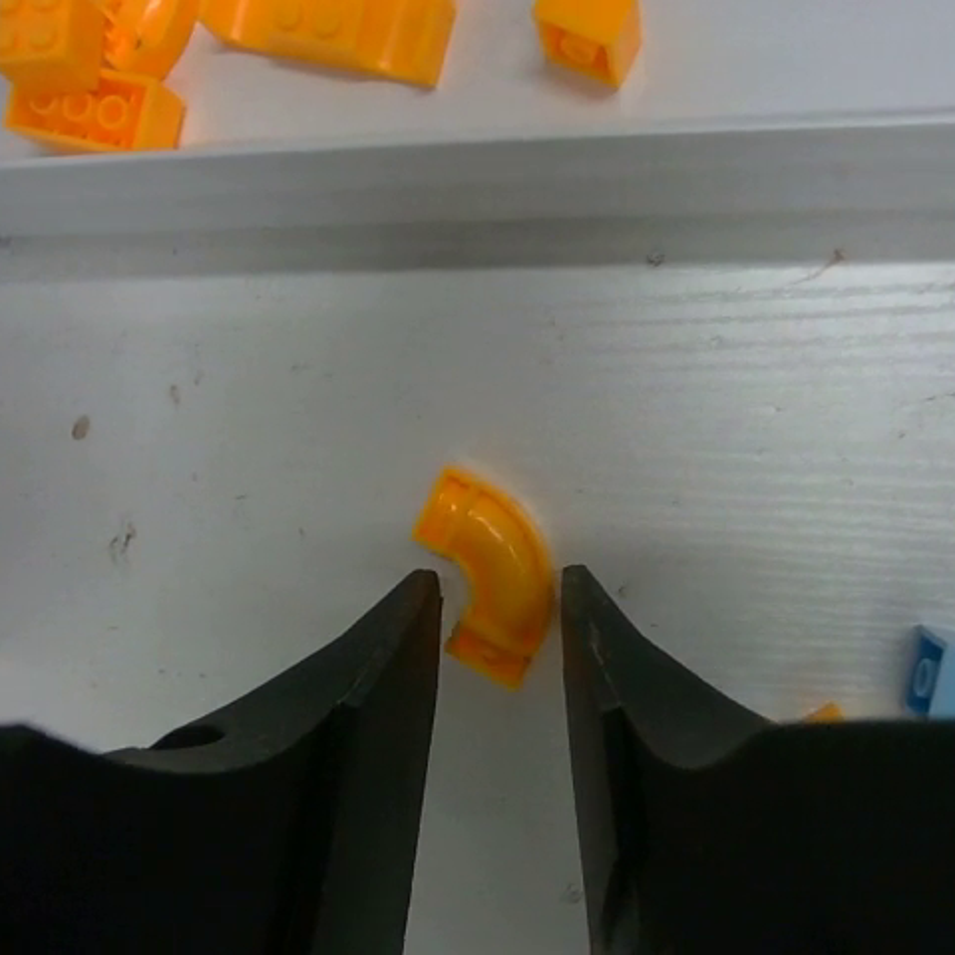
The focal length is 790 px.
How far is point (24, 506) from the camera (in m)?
0.176
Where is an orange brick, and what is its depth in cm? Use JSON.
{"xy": [42, 40], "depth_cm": 14.3}
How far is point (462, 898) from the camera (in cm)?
15.9
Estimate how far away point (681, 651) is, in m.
0.149
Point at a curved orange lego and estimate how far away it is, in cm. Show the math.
Pixel: (472, 526)
Opposite edges: (459, 469), (520, 683)
Size in the image = √((520 - 459)² + (683 - 469)²) = 223 px
True size ≈ 4.4 cm
Depth = focal length · true size / size in the image = 790 · 4.4 / 223 = 15.6 cm
